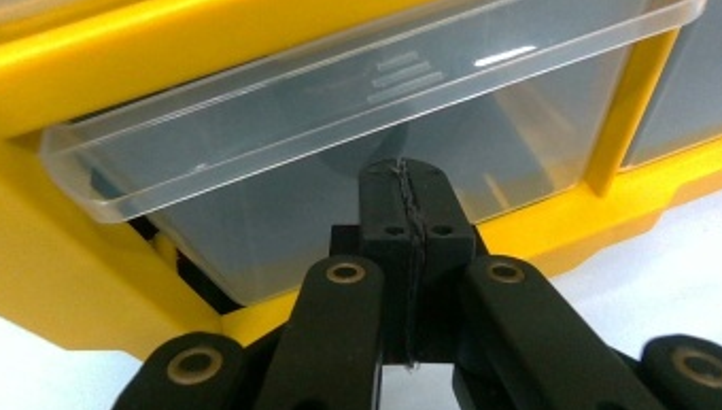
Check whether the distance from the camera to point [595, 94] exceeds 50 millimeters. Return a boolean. True
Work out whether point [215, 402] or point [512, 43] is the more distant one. Point [512, 43]
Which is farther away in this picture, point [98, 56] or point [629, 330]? Point [629, 330]
